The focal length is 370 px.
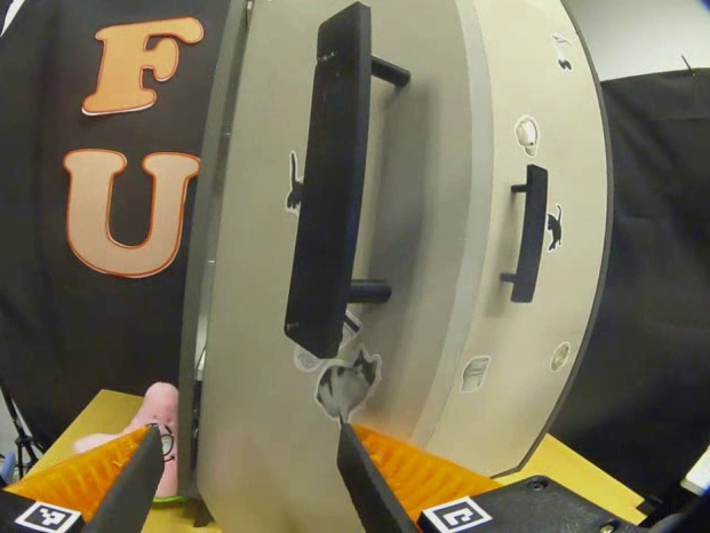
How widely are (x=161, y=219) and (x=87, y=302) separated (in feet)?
1.015

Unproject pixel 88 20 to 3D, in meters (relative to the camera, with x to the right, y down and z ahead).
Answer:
(-0.684, -0.821, 0.601)

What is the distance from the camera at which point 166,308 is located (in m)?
0.766

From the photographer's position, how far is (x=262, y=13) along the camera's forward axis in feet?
0.913

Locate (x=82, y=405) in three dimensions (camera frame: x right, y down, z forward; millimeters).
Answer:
(-706, 456, 728)

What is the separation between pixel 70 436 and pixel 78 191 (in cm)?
63.7

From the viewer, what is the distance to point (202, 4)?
70.2 centimetres

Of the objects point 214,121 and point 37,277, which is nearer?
point 214,121

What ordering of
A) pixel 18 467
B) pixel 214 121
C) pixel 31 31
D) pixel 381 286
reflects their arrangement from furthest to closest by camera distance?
1. pixel 18 467
2. pixel 31 31
3. pixel 214 121
4. pixel 381 286

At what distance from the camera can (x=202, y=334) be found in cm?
32.6

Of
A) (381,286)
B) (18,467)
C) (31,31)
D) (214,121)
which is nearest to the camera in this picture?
(381,286)

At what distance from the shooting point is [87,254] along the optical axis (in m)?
0.685

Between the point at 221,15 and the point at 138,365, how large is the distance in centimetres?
109.0

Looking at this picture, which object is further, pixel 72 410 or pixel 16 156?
pixel 72 410

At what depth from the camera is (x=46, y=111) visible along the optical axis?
0.599 m

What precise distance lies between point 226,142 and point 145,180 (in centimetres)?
53.8

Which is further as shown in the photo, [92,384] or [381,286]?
[92,384]

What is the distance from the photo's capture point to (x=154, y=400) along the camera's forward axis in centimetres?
41.3

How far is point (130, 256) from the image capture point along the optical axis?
718mm

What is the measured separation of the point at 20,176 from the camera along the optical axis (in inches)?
23.19

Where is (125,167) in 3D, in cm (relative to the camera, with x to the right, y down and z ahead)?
(-51.4, -26.3, 68.7)

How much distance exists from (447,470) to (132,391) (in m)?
0.941

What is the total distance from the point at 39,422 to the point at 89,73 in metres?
1.142
